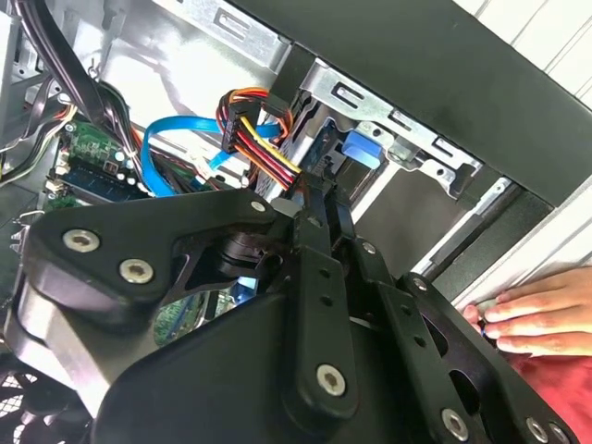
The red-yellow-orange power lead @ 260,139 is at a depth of 16 cm.
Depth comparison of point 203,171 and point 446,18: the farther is point 203,171.
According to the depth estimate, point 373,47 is 12 cm from the camera.
